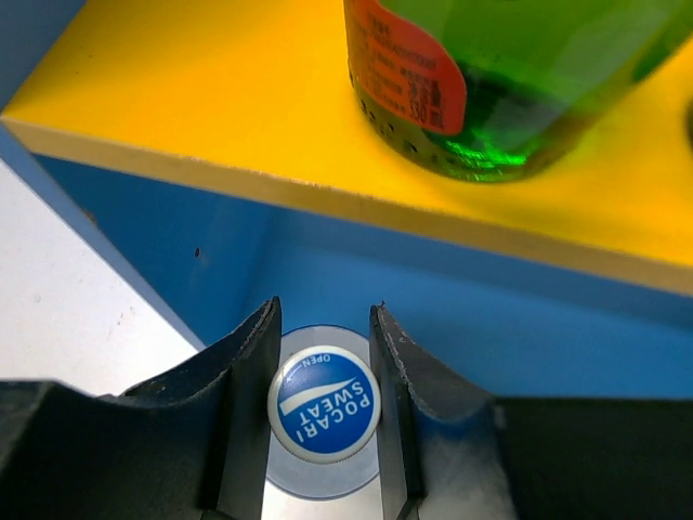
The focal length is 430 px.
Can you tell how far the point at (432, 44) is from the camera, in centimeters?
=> 7.1 centimeters.
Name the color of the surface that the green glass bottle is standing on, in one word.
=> Yellow
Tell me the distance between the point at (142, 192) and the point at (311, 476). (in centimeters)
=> 12.3 centimeters.
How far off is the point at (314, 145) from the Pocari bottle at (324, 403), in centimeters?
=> 6.4 centimeters.
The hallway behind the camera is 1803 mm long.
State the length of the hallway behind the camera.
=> 1803 mm
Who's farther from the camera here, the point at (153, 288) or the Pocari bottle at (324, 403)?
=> The point at (153, 288).
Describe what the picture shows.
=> A dark two-fingered gripper is positioned around a bottle with a blue and white Pocari Sweat cap, below a yellow shelf holding a green bottle with a red label.
